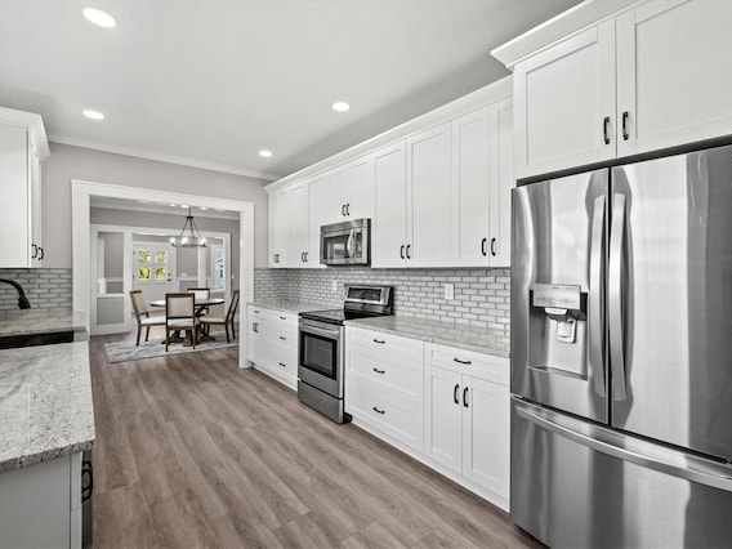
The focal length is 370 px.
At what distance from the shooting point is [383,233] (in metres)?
3.28

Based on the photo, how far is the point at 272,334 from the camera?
443cm

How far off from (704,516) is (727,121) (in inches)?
54.3

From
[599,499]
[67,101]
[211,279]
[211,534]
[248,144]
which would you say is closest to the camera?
[599,499]

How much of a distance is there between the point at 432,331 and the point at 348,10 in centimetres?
201

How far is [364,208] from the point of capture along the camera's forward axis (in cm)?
351

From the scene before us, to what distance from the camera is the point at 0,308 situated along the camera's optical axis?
357 centimetres

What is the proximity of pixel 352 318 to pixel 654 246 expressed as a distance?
91.6 inches

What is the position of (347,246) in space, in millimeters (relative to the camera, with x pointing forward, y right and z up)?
(3610, -181, 270)

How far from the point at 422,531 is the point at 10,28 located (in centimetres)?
358

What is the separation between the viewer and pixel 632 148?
151cm

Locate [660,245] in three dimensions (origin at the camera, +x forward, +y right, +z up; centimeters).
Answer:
(138, 111, 11)

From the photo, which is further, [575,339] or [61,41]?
[61,41]

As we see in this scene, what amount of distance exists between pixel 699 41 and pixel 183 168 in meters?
4.84

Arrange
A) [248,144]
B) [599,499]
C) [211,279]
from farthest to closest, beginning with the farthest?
[211,279]
[248,144]
[599,499]

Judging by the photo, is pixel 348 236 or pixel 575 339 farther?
pixel 348 236

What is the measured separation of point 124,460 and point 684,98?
3729 millimetres

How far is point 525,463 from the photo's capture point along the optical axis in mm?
1802

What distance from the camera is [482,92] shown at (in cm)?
237

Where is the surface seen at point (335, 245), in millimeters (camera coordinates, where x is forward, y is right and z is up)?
(3808, -311, 298)

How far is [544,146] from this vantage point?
1.79 m

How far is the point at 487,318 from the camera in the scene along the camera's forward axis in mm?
2760
